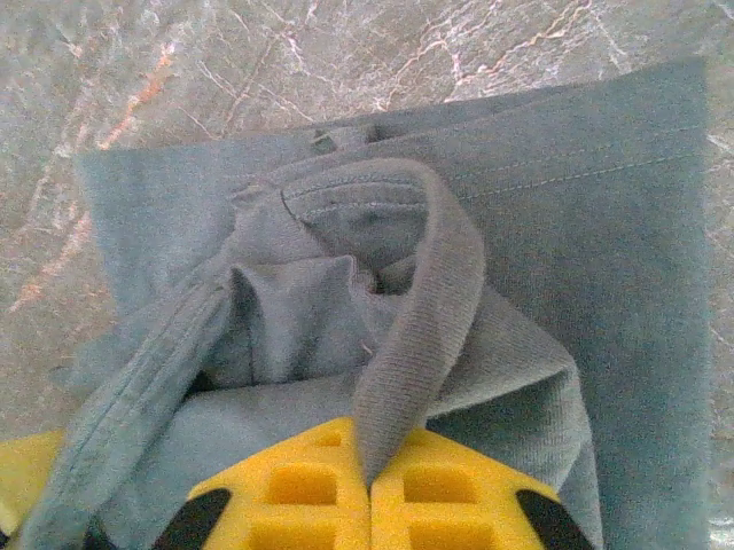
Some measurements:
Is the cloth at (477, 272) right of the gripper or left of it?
right
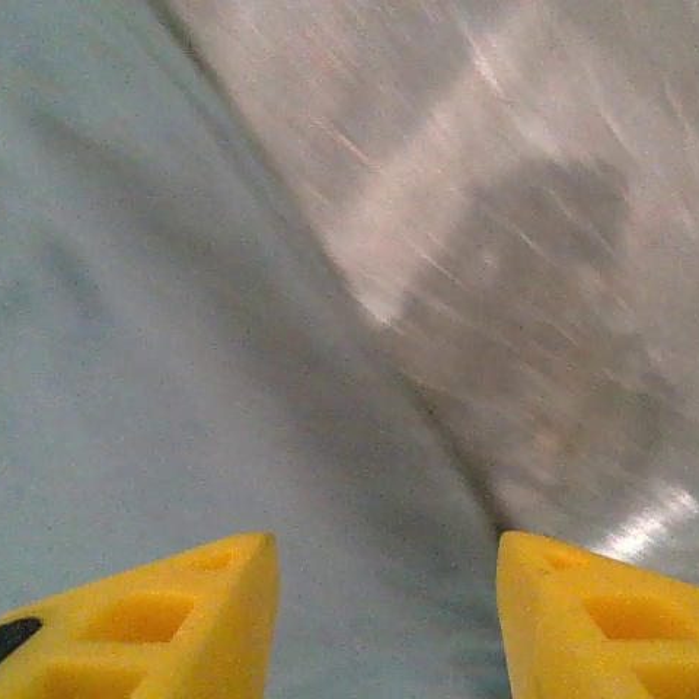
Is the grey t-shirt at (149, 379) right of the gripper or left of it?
left
